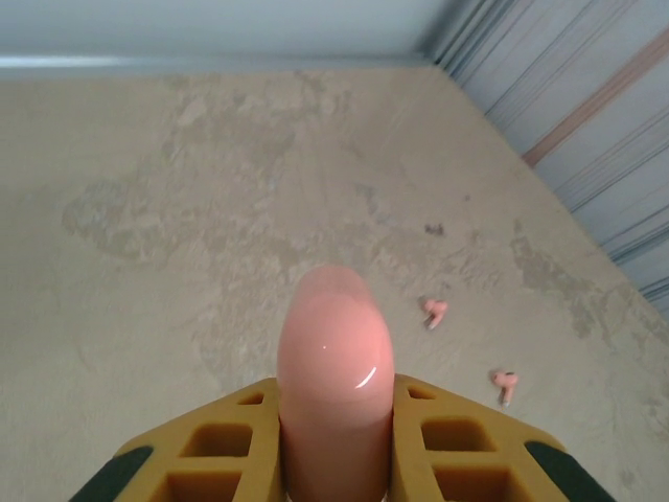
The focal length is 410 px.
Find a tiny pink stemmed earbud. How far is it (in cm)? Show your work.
Pixel: (505, 381)
Opposite edges: (505, 372), (505, 407)
Size in the image = 407 - 372 = 35 px
Actual size: about 3.1 cm
Distance from the camera = focal length * actual size / size in the image = 410 * 3.1 / 35 = 36.3 cm
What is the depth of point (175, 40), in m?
0.50
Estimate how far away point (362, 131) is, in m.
0.51
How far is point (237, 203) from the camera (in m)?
0.36
